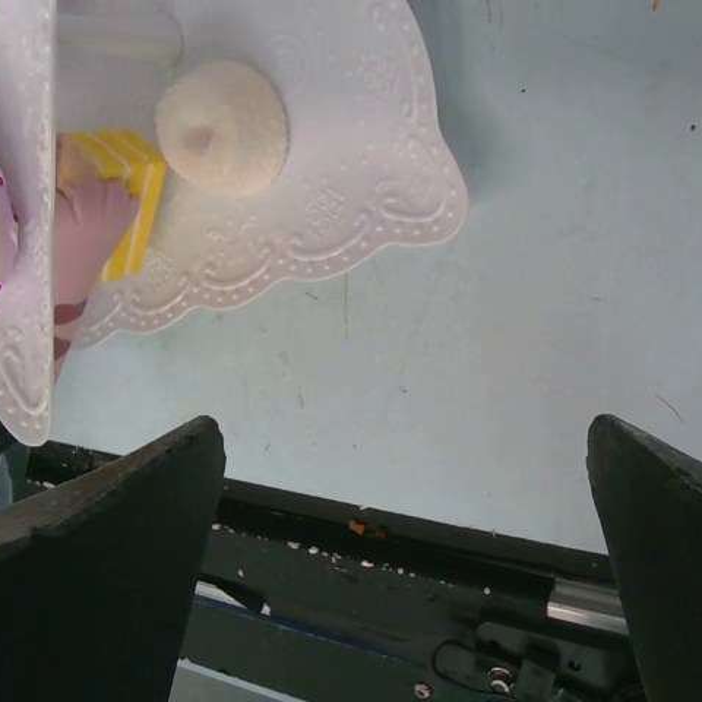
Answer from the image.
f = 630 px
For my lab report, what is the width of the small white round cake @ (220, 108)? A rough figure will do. approximately 0.06 m
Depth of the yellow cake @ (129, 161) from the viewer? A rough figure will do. approximately 0.28 m
